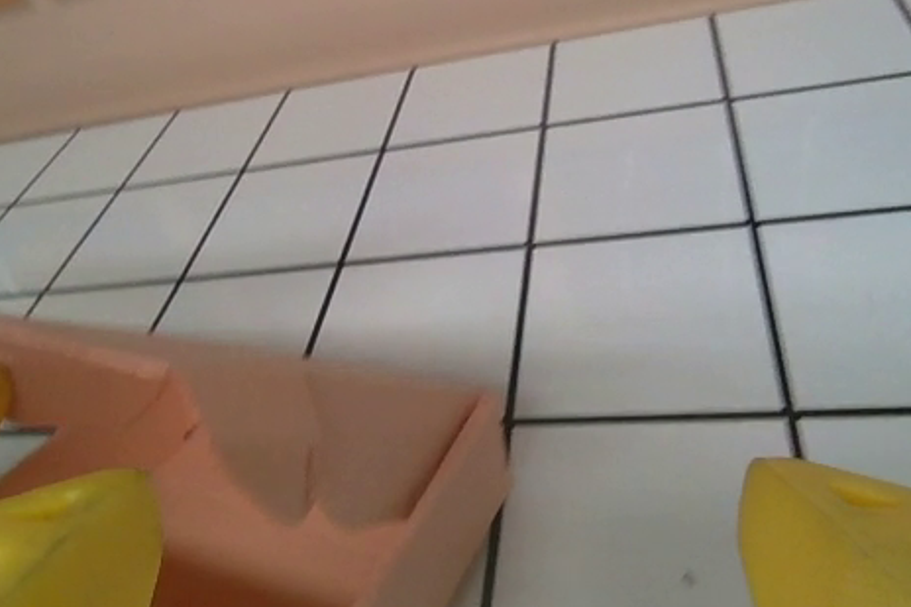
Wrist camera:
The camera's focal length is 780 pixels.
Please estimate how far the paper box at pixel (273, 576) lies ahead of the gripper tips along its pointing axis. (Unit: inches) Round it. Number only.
5
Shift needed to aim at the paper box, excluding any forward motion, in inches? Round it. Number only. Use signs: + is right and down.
[-2, 6]
